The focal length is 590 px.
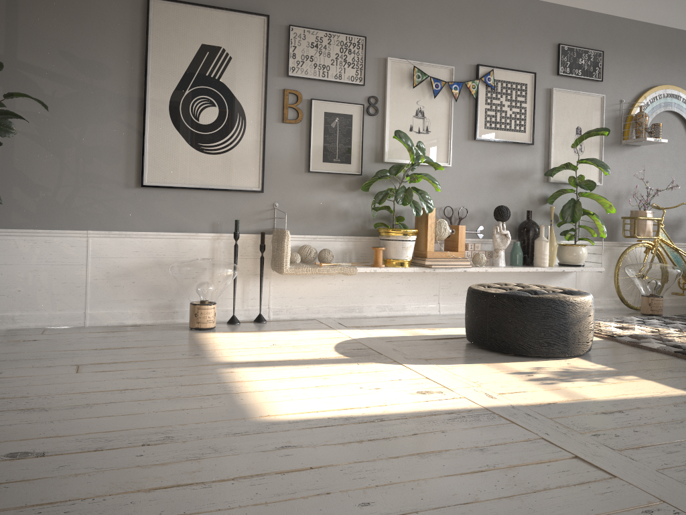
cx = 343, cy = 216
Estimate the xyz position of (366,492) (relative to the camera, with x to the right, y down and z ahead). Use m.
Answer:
(0.06, 0.73, 1.57)

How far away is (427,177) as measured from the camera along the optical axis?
163 inches

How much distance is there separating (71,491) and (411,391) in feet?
4.61

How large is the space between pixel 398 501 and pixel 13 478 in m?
1.03

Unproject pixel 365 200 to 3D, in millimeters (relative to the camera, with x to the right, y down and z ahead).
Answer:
(168, -121, 4436)

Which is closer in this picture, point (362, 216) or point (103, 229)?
point (103, 229)

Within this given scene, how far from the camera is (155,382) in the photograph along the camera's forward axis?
253cm

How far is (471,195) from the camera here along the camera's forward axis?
15.7 ft

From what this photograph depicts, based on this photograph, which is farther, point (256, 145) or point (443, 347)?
point (256, 145)

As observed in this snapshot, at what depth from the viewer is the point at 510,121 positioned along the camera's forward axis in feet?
16.0

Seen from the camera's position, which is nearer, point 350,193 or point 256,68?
point 256,68

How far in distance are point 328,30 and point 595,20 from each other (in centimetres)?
254

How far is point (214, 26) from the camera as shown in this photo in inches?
157

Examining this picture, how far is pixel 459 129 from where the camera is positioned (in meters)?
4.73

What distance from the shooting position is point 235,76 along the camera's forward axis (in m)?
4.05

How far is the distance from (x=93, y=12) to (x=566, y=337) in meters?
3.43

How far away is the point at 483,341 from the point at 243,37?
99.7 inches

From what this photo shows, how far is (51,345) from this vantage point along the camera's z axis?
314 centimetres

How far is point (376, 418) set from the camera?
85.3 inches

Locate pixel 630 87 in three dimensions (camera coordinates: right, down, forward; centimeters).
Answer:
(261, -118, 540)

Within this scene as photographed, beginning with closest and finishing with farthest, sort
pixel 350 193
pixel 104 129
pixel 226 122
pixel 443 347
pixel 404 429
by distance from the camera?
pixel 404 429 < pixel 443 347 < pixel 104 129 < pixel 226 122 < pixel 350 193

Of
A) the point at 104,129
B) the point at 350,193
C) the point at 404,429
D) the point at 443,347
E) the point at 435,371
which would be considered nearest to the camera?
the point at 404,429

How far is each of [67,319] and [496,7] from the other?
13.0 ft
